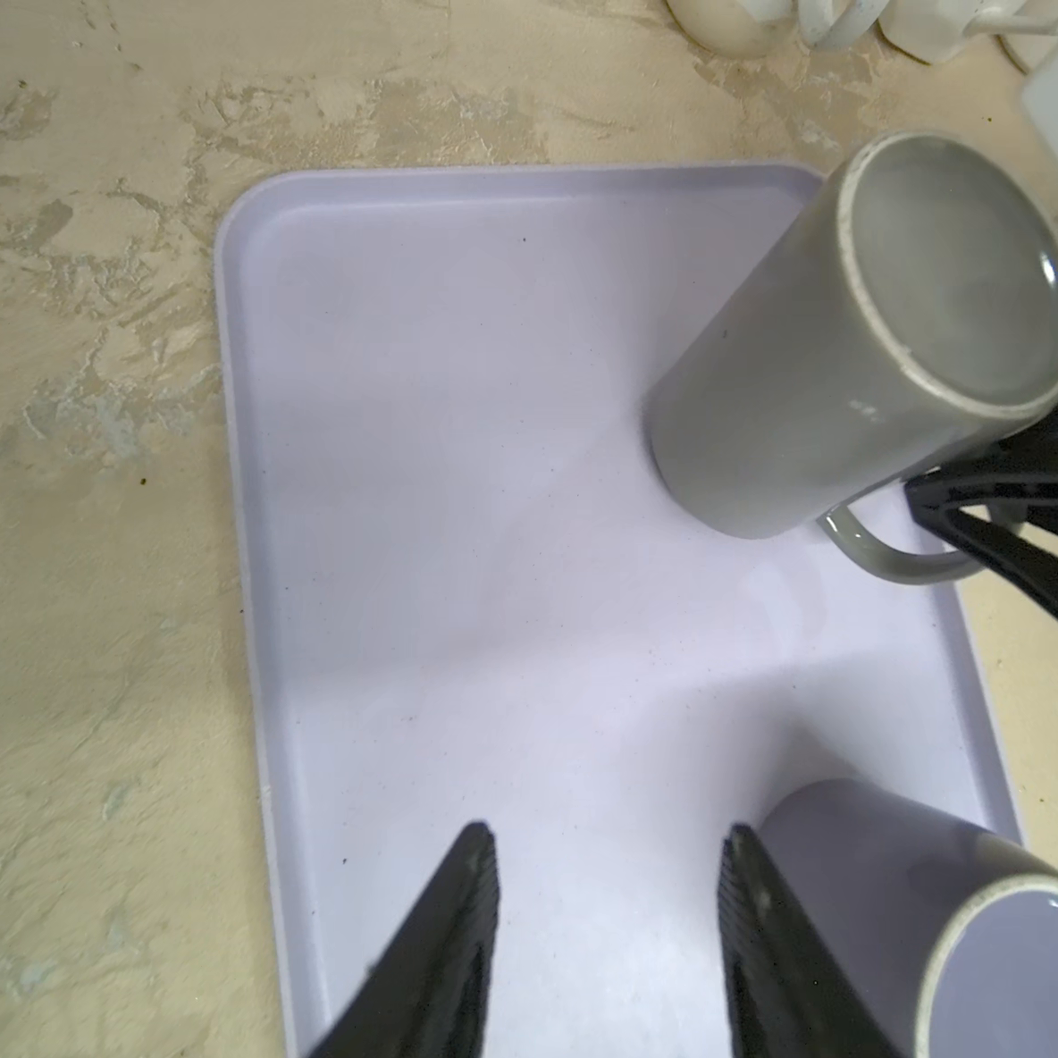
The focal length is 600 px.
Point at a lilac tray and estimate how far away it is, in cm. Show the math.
Pixel: (568, 667)
Edge pixels: (248, 645), (896, 587)
Size in the image = sqrt((896 - 248)^2 + (645 - 587)^2) = 651 px
Real size: about 25.0 cm
Distance from the camera = focal length * real size / size in the image = 600 * 25.0 / 651 = 23.0 cm
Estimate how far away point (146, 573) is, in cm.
20.3
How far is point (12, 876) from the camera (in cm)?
18.1
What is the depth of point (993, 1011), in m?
0.149
